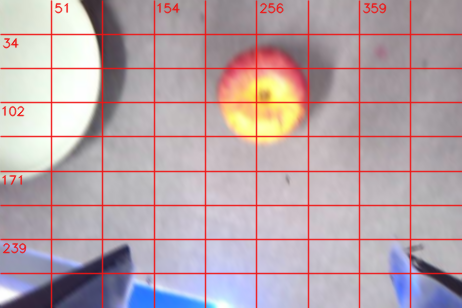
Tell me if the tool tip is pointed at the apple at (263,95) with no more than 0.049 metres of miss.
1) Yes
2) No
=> 1) Yes
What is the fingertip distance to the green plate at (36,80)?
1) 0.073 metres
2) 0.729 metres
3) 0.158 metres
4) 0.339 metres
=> 4) 0.339 metres
